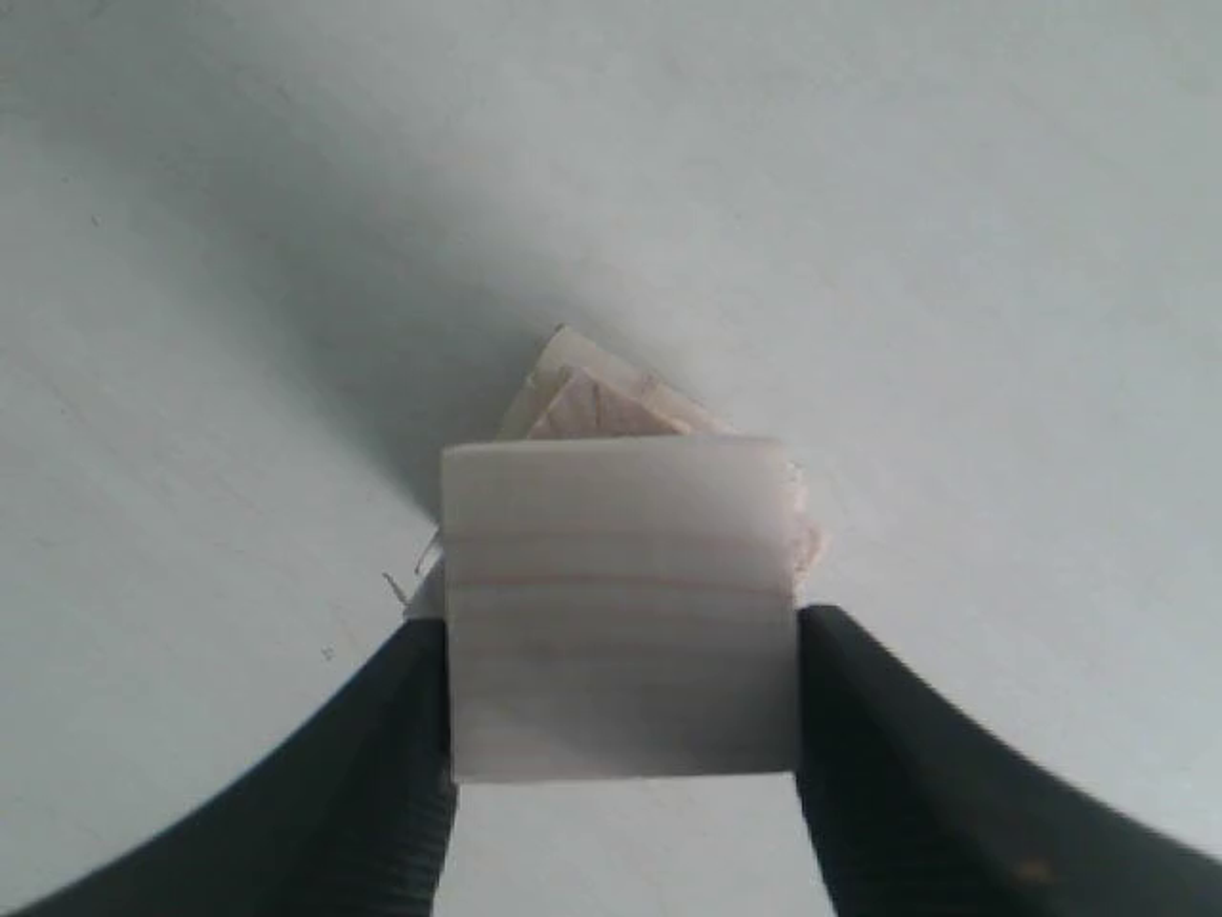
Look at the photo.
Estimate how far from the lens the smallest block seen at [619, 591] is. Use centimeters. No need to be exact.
11
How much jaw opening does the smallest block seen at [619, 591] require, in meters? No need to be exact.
0.04
